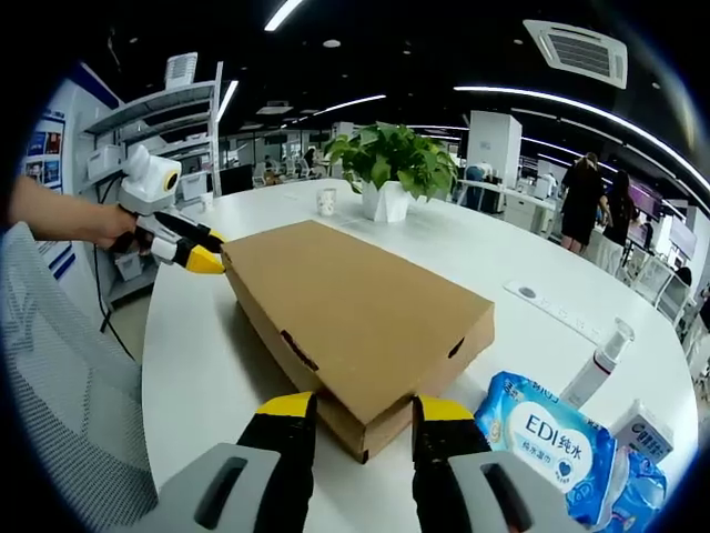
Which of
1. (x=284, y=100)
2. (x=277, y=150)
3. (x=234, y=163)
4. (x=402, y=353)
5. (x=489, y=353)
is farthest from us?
(x=277, y=150)

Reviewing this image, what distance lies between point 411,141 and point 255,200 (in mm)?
814

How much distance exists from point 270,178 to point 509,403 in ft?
18.75

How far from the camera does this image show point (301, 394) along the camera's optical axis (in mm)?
103

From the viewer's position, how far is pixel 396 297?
164mm

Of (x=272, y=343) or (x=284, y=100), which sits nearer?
(x=272, y=343)

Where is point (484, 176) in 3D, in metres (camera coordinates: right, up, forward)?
(2.375, 2.178, 3.828)

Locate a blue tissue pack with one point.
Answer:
(544,439)

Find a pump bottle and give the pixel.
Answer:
(594,371)

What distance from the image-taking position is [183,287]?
13.58 inches

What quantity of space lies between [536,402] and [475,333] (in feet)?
0.35

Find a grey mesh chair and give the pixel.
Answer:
(68, 400)

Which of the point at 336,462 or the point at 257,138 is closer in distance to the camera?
the point at 336,462

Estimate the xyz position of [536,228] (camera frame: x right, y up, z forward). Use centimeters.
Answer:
(233.9, 78.8, 248.7)

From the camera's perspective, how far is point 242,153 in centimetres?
525.7

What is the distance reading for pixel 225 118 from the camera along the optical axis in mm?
4248

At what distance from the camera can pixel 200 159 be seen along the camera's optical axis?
3738 millimetres

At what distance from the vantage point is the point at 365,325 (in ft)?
0.45

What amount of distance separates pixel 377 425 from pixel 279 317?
90 millimetres

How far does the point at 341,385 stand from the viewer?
0.10 m
